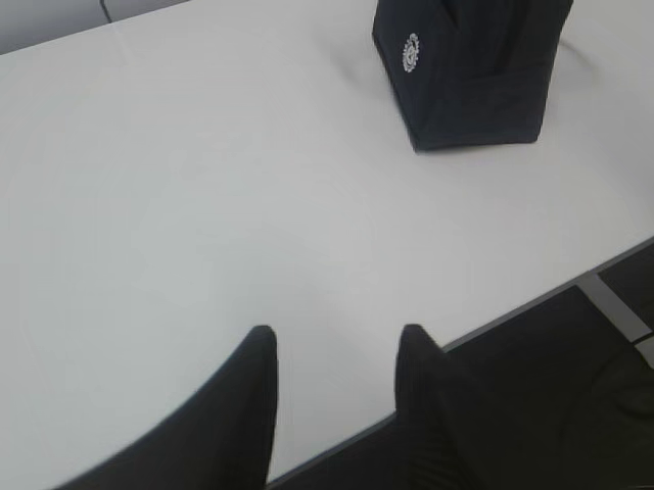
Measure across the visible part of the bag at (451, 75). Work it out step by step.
True size ~ 15.4 cm
Edge pixels: (388, 75), (550, 75)
Size in the image = 550 - 388 = 162 px
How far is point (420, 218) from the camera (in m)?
0.424
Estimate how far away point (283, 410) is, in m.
0.332
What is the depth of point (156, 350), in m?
0.359
